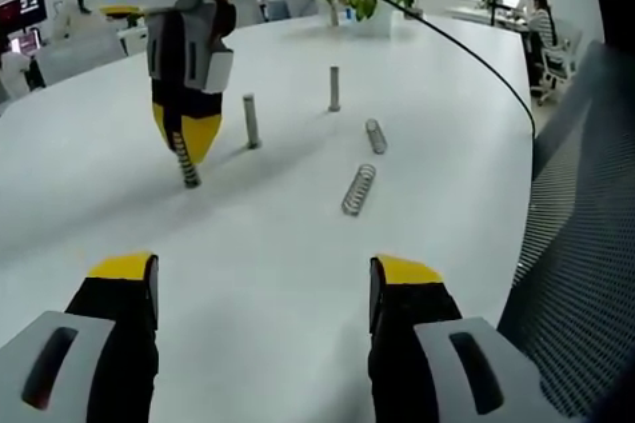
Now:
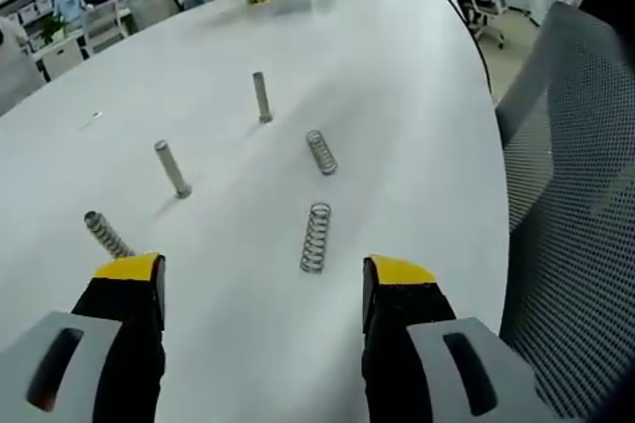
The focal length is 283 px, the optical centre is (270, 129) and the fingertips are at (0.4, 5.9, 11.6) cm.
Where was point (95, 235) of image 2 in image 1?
[177, 153]
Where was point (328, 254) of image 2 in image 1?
[365, 206]
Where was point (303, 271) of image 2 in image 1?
[343, 212]
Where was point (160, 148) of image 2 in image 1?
[247, 98]
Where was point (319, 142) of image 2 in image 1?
[375, 130]
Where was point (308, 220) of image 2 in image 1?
[354, 178]
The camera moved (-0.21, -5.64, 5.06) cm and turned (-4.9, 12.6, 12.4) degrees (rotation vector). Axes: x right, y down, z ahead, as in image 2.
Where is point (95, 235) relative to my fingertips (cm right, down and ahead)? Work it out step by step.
In image 1: (177, 153)
Lens distortion: too large to triangulate
Estimated depth ≈ 16.0 cm
Right of the camera ≈ -12.2 cm
Down from the camera ≈ 7.4 cm
From the fingertips = (right, down, depth) − fingertips = (-12.2, 7.4, 16.0) − (0.4, 5.9, 11.6) = (-12.6, 1.5, 4.4) cm
Between the fingers? no
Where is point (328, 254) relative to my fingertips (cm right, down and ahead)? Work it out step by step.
In image 1: (365, 206)
Lens distortion: too large to triangulate
Estimated depth ≈ 17.7 cm
Right of the camera ≈ 4.0 cm
Down from the camera ≈ 8.6 cm
From the fingertips = (right, down, depth) − fingertips = (4.0, 8.6, 17.7) − (0.4, 5.9, 11.6) = (3.6, 2.7, 6.1) cm
Between the fingers? no
